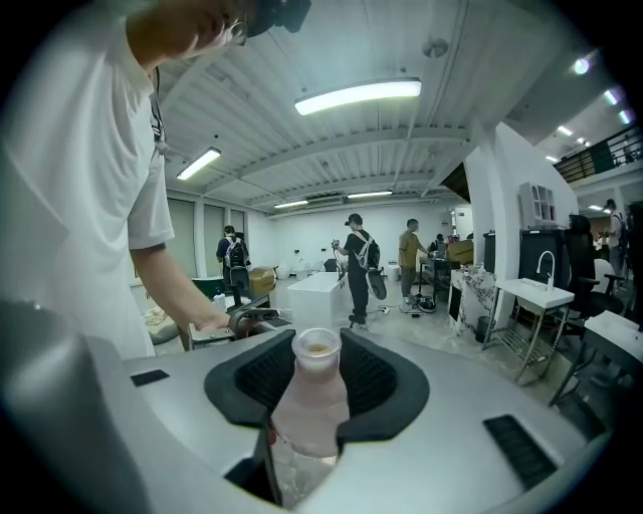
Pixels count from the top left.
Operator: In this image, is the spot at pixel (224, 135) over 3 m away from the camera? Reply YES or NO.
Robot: NO
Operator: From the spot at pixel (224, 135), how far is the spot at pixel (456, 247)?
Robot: 4.47 m
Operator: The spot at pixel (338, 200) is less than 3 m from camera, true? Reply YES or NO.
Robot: NO
